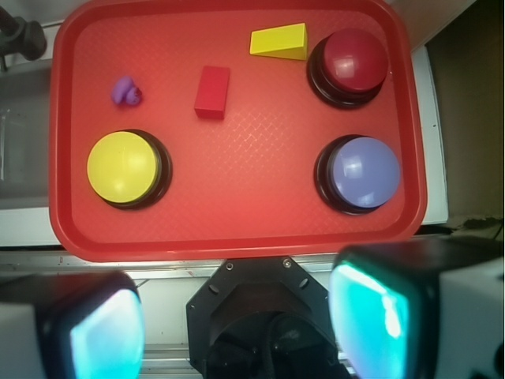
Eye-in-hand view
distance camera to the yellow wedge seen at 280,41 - 11.1in
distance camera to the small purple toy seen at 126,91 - 11.0in
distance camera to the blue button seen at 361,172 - 10.2in
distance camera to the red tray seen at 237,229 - 11.5in
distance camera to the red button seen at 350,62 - 10.1in
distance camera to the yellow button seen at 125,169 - 10.4in
